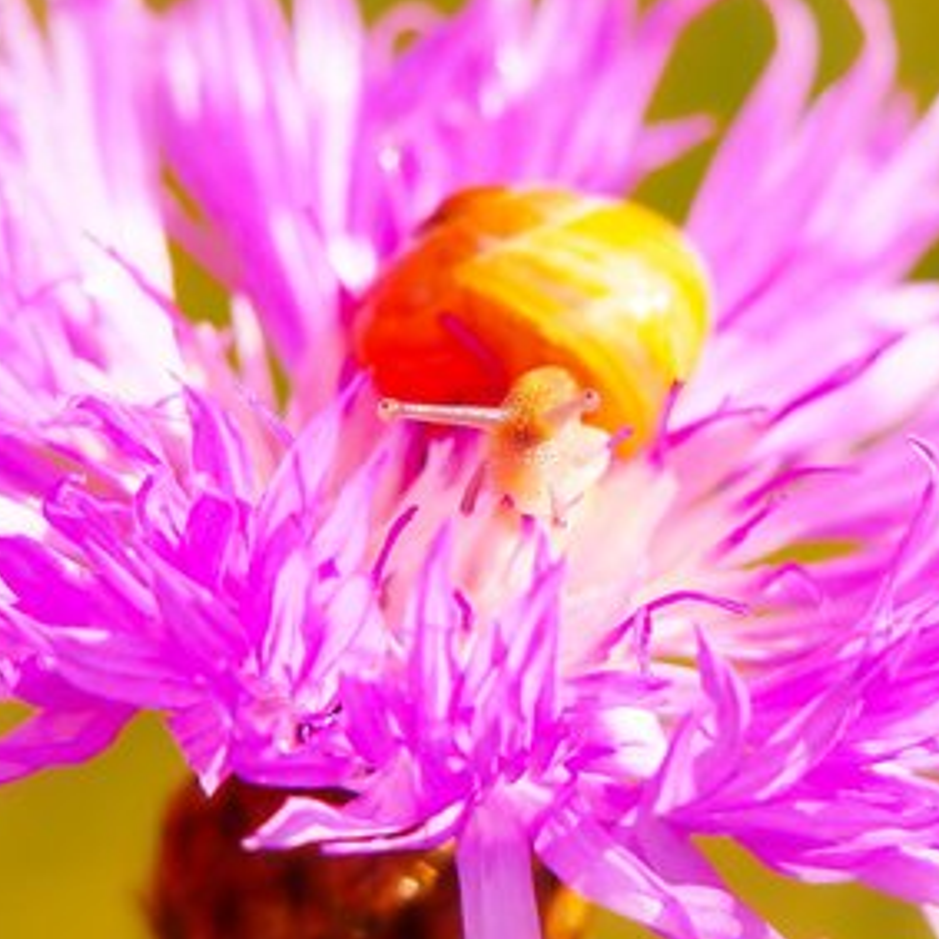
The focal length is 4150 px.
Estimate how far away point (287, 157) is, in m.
0.168
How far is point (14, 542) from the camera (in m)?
0.133
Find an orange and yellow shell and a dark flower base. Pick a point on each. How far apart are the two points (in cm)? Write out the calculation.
Orange and yellow shell: pixel (539, 303), depth ≈ 14.5 cm
Dark flower base: pixel (313, 894), depth ≈ 14.0 cm
Offset across the image ≈ 2.2 cm
Depth offset = 14.5 - 14.0 = 0.5 cm
Distance = √(offset across the image² + depth offset²) = √(2.2² + 0.5²) = 2.3 cm
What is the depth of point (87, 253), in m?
0.158
